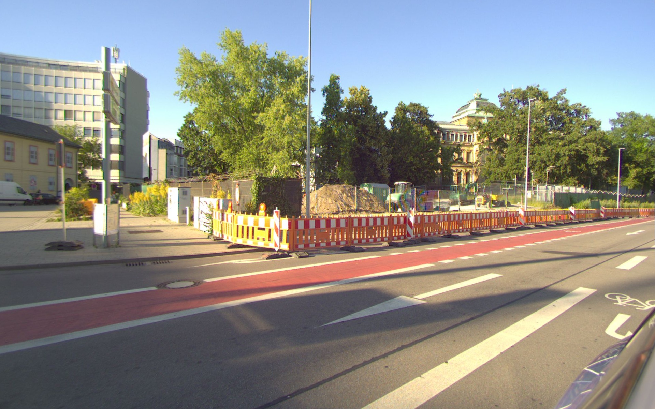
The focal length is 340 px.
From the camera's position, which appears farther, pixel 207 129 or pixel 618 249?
pixel 207 129

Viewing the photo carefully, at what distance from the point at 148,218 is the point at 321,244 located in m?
13.5

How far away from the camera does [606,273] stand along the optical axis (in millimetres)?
7071

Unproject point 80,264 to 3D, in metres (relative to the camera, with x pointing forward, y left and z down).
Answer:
(8.14, 5.82, 1.47)

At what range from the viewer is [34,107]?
67.8m

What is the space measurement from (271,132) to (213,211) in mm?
25158

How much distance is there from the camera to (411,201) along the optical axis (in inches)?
1192

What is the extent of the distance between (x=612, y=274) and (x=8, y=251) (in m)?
14.4

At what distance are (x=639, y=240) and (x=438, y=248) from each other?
875 cm

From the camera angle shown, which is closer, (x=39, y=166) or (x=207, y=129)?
(x=207, y=129)

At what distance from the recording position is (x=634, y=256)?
30.9 feet

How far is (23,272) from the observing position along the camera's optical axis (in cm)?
718

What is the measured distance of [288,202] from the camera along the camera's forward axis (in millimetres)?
16530

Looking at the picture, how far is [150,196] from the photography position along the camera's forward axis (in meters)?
24.5

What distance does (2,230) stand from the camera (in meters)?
13.2

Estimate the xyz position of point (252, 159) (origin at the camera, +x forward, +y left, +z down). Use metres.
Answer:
(43.88, 9.15, -5.16)

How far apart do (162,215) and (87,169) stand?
61.7m

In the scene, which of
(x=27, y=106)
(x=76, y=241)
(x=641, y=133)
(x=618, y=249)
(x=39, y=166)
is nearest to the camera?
(x=76, y=241)

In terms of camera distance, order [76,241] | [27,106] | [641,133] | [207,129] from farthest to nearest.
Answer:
[641,133], [27,106], [207,129], [76,241]

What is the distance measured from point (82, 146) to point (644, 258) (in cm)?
7187

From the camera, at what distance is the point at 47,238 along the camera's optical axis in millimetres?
11191

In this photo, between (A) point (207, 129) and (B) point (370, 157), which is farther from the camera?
(B) point (370, 157)

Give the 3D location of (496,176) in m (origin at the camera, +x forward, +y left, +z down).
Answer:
(79.33, -40.70, -5.44)
